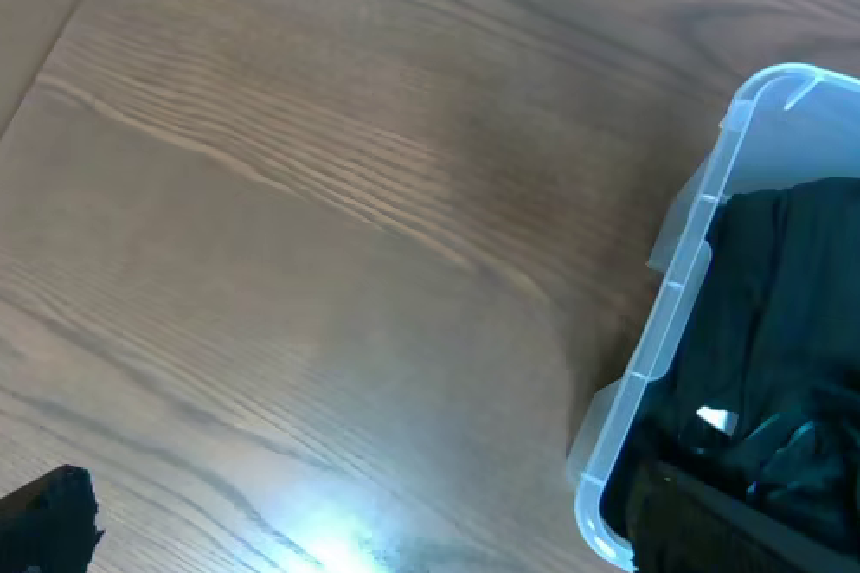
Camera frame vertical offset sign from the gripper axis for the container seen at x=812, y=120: up
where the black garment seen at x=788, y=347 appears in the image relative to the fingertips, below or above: above
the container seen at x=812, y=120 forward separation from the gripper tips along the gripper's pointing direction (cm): 26.2
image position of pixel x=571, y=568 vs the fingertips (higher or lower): lower
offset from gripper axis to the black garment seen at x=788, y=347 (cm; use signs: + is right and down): [23.6, 8.4]
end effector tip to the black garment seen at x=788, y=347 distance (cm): 31.2
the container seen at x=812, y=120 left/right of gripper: right
